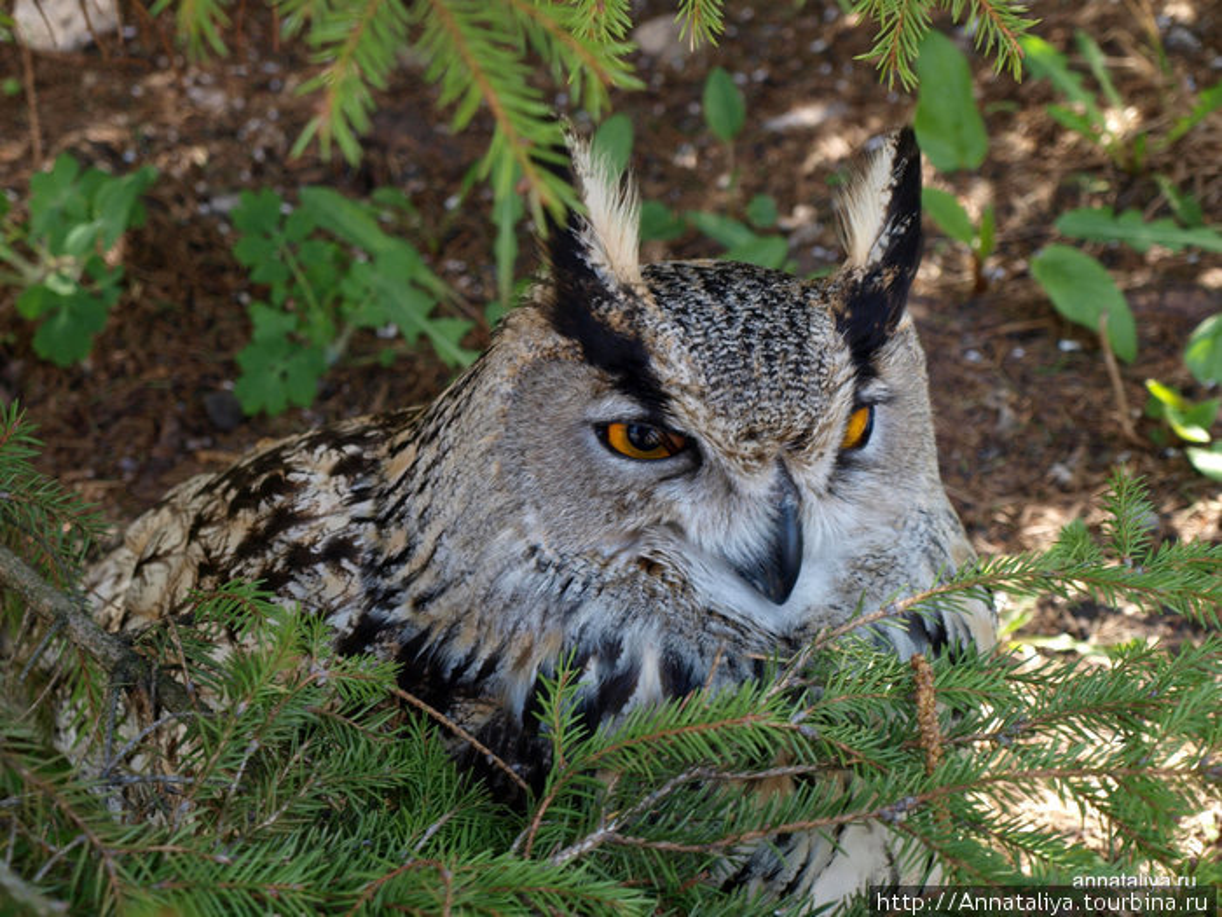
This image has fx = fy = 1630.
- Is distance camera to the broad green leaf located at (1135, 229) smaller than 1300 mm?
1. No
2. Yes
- 2.
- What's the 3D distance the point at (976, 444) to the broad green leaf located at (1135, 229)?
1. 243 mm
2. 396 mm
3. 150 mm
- 3.
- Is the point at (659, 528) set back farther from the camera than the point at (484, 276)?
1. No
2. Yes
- 1.
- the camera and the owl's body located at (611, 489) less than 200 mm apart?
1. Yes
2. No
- 2.
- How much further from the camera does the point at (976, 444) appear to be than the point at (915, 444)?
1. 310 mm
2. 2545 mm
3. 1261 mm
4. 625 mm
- 1.
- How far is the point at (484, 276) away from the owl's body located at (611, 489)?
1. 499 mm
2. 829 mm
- 1.
